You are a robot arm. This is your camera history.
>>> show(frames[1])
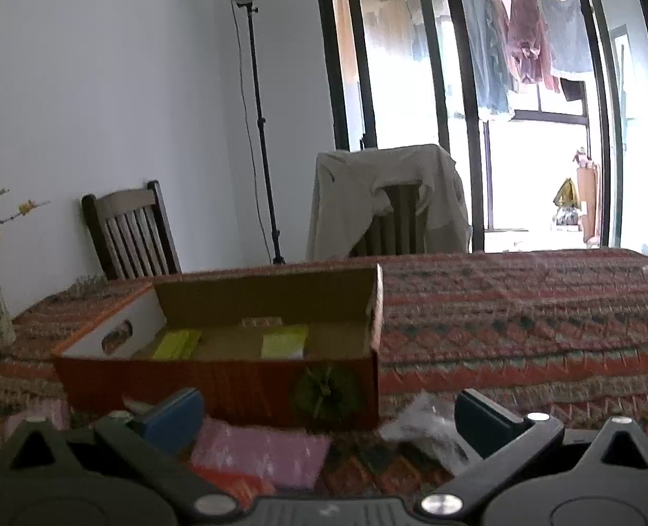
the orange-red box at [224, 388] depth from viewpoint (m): 0.284
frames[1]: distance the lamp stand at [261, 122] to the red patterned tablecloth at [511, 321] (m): 1.611
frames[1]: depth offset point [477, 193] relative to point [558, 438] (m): 1.942
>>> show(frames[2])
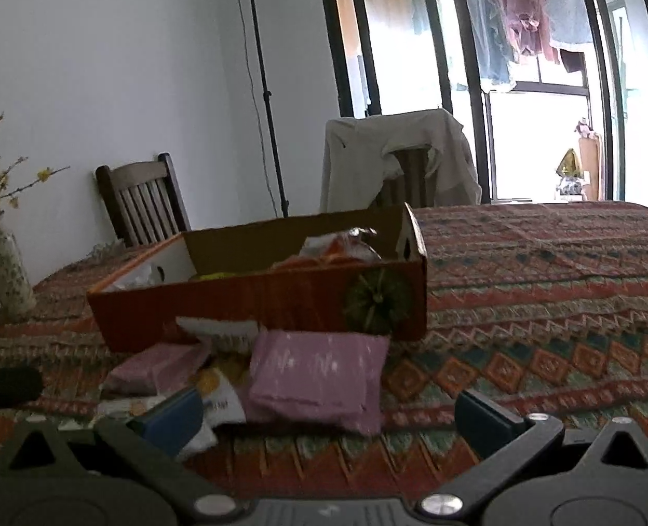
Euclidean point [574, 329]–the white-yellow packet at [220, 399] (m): 0.284
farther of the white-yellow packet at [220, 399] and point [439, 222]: point [439, 222]
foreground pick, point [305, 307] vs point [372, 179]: point [305, 307]
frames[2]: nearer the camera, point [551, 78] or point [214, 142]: point [214, 142]
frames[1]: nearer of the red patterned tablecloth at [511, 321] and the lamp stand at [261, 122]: red patterned tablecloth
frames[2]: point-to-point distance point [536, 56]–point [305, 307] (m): 3.808
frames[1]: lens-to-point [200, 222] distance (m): 1.689
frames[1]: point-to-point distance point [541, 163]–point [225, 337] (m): 3.760
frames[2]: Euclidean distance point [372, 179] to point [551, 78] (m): 3.119
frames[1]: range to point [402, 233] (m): 1.281
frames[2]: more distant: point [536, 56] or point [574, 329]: point [536, 56]
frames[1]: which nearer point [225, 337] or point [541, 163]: point [225, 337]
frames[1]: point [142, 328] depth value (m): 0.483
